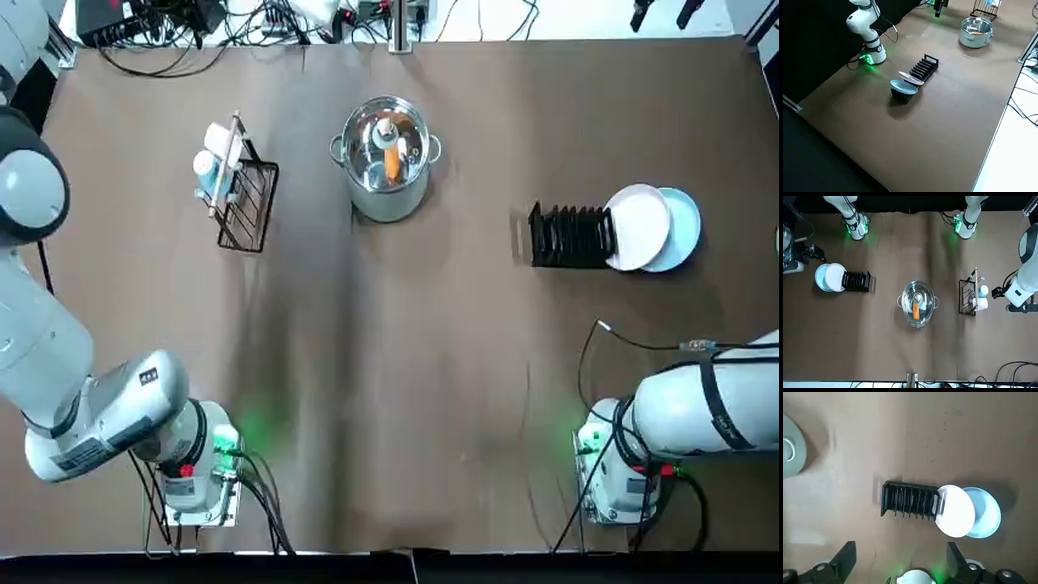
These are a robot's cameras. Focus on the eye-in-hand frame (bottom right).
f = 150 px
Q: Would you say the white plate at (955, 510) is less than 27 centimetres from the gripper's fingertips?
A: No.
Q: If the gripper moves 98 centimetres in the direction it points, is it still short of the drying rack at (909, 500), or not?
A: No.
